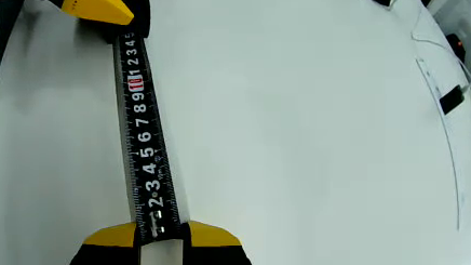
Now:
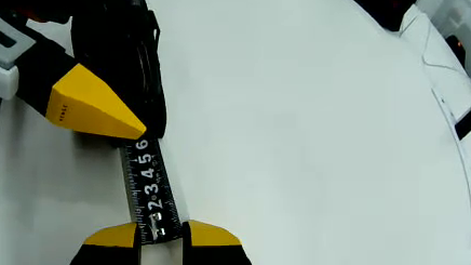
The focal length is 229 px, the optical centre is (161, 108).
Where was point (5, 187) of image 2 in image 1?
[9, 87]
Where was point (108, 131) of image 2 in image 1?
[106, 17]
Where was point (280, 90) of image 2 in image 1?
[254, 21]
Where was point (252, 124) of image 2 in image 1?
[224, 42]
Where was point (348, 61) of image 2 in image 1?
[326, 14]
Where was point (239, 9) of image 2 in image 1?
out of view
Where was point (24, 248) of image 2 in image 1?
[16, 134]
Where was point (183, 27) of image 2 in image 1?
out of view
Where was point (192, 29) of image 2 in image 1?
out of view
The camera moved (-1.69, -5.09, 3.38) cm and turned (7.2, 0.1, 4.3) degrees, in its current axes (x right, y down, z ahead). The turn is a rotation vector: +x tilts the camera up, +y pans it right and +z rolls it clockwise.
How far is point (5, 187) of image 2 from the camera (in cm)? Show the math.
Match in image 1: (9, 87)
Lens distortion: too large to triangulate
Estimated depth ≈ 14.7 cm
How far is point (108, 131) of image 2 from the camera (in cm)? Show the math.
Match in image 1: (106, 17)
Lens distortion: too large to triangulate
Estimated depth ≈ 11.3 cm
